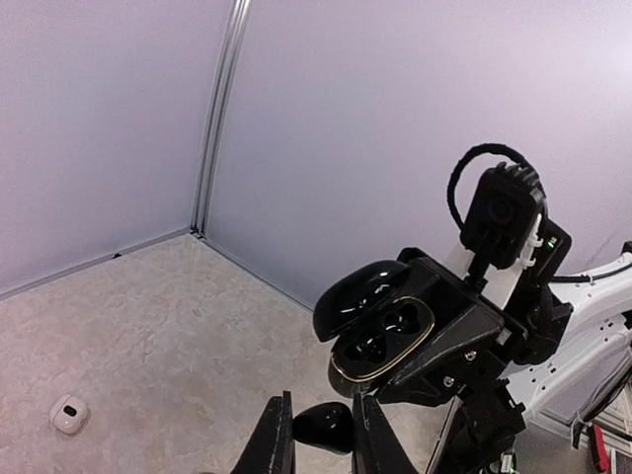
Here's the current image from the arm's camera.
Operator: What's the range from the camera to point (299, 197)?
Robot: 73.0 centimetres or so.
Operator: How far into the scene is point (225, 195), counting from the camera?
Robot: Roughly 83.8 centimetres from the viewpoint.
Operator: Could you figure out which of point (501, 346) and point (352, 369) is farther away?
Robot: Probably point (501, 346).
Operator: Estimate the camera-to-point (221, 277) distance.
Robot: About 71.0 centimetres from the camera.
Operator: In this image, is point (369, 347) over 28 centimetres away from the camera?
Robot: No.
